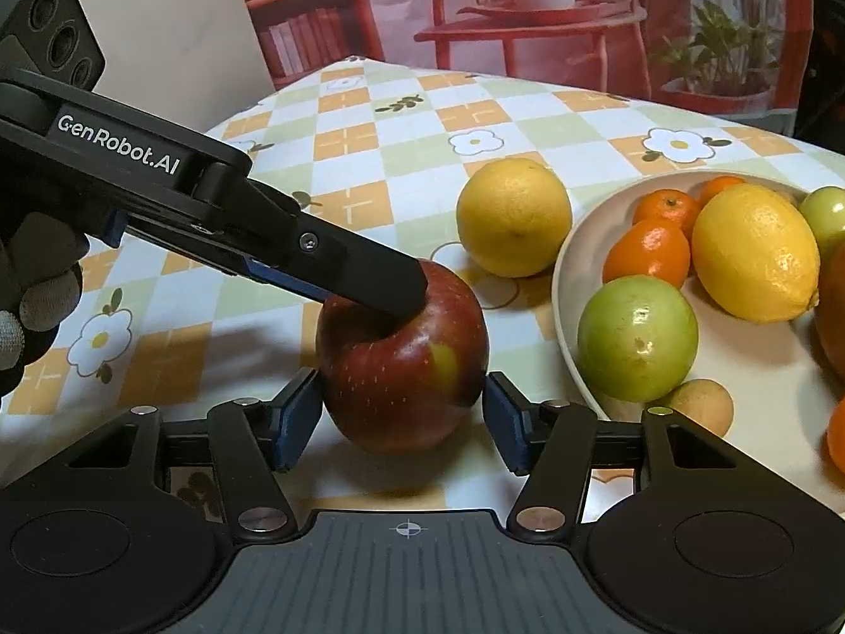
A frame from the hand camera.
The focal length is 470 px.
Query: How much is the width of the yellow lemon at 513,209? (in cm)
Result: It measures about 5.1 centimetres.
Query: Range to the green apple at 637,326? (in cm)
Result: The green apple at 637,326 sits about 13.8 centimetres away.
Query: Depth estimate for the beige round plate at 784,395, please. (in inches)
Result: Around 5.5 inches.
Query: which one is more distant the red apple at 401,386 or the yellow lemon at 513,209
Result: The farther one is the yellow lemon.
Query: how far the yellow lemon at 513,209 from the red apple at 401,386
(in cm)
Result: Looks like 10.4 centimetres.
